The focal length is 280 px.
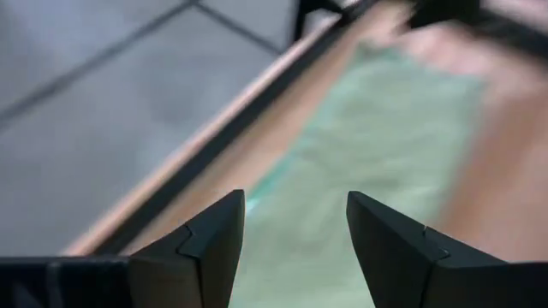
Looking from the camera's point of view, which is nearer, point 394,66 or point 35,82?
point 394,66

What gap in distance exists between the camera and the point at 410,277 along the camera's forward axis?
66 mm

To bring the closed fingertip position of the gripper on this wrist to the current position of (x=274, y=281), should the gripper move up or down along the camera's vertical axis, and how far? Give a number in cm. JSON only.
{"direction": "down", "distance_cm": 9.9}

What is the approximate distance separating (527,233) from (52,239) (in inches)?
55.32

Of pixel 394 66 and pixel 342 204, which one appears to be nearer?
pixel 342 204

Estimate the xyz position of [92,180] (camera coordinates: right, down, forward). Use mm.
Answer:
(-797, 106, 1189)

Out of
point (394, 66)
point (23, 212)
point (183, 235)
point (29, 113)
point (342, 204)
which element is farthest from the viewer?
point (29, 113)

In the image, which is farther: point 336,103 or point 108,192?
point 108,192

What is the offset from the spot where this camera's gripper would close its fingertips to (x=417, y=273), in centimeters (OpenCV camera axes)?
(2.2, 0.8, -4.7)

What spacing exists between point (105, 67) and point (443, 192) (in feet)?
5.583

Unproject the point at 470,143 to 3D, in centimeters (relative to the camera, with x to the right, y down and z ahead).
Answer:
(24.4, -1.7, 34.5)

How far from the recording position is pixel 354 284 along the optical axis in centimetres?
26.2

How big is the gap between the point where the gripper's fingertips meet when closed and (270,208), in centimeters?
18.9

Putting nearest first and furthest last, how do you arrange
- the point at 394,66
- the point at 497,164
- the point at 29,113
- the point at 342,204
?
1. the point at 342,204
2. the point at 497,164
3. the point at 394,66
4. the point at 29,113

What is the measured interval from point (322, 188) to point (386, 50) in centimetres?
25.5

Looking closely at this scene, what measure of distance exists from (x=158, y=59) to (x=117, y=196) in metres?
0.796

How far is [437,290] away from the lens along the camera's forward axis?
57mm

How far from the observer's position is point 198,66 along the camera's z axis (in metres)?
1.515

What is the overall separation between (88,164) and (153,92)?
462 mm

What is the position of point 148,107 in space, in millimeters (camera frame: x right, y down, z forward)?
(-636, -245, 1376)

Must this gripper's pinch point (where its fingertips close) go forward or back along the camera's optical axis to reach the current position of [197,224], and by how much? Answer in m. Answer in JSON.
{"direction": "back", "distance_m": 0.035}

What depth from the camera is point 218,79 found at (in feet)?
4.838

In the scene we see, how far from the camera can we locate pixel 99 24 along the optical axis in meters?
1.642

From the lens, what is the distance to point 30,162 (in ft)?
3.989

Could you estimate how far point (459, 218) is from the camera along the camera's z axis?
298mm

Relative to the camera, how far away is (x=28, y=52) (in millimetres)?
1515

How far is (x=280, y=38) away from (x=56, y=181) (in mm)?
1342
